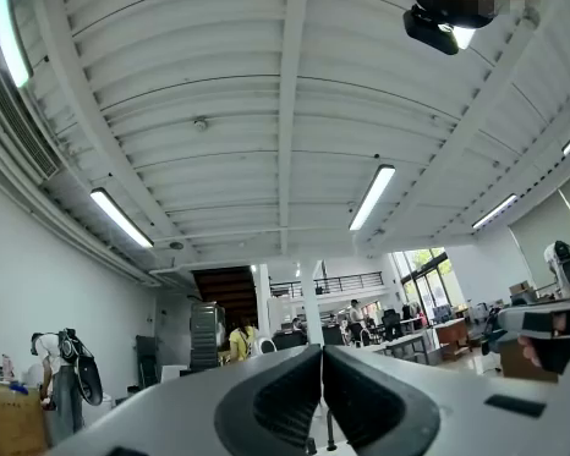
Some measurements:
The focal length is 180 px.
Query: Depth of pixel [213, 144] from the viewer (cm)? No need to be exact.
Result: The camera is 178 centimeters from pixel [213, 144].
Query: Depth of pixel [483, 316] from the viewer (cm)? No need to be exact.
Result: The camera is 301 centimeters from pixel [483, 316].
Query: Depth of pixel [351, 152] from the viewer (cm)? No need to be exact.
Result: The camera is 193 centimeters from pixel [351, 152].
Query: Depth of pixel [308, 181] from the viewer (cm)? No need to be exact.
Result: The camera is 231 centimeters from pixel [308, 181].
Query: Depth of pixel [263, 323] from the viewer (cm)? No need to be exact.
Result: The camera is 322 centimeters from pixel [263, 323].
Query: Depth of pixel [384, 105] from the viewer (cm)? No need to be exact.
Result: The camera is 146 centimeters from pixel [384, 105].
